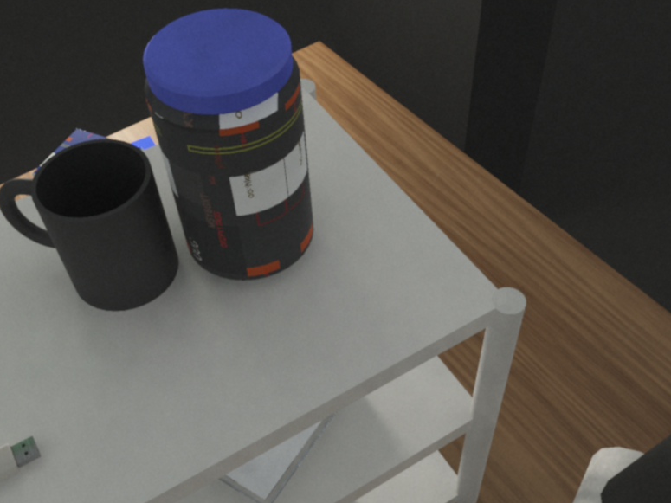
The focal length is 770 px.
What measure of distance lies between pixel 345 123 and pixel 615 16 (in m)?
1.986

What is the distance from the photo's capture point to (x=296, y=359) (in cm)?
44.7

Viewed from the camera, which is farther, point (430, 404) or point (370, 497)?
point (370, 497)

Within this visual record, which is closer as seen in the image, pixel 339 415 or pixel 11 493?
pixel 11 493

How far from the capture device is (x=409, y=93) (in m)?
1.812

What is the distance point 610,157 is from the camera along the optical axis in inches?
86.44

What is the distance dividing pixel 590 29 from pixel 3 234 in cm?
247.7

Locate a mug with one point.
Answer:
(107, 244)

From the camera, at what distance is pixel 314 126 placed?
583 mm

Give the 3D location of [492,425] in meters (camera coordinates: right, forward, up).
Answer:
(0.117, 0.571, -0.130)

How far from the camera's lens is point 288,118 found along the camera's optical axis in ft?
1.336

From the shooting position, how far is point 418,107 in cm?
181.0

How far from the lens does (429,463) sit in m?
0.696

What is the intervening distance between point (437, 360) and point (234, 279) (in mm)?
203

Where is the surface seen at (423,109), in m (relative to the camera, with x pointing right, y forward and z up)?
(0.207, 1.795, 0.333)

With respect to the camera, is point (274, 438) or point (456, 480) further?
point (456, 480)

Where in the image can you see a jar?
(232, 139)

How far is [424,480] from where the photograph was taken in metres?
0.685

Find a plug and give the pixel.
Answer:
[13, 459]

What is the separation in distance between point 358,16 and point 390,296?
4.866 feet
